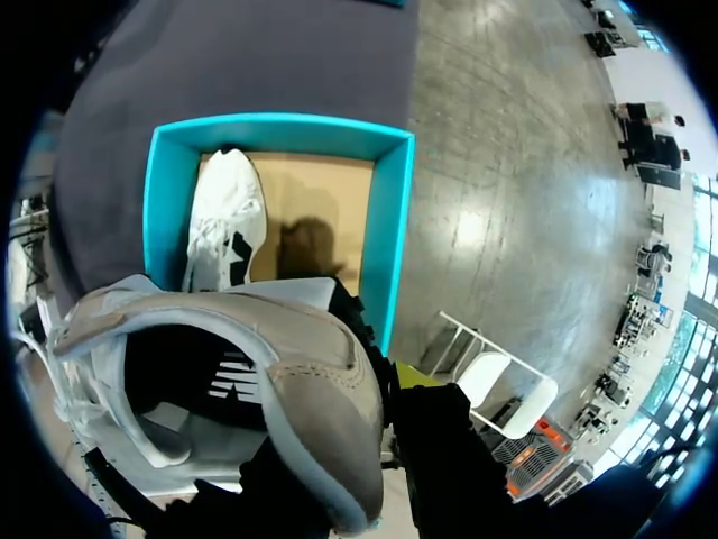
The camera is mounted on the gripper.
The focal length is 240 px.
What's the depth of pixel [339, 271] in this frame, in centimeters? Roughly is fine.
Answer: 38
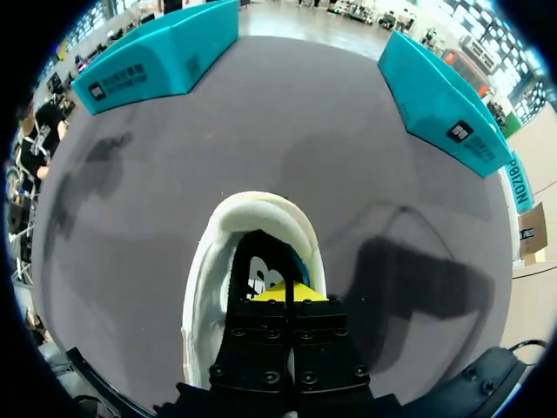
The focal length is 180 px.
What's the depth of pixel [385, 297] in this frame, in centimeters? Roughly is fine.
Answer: 19
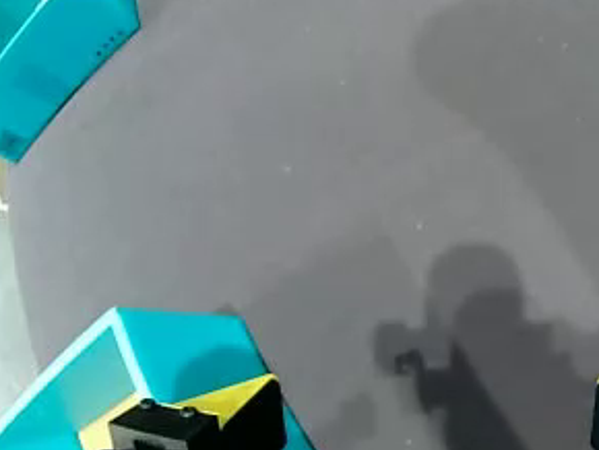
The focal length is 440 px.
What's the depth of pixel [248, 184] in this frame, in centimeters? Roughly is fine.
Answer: 39
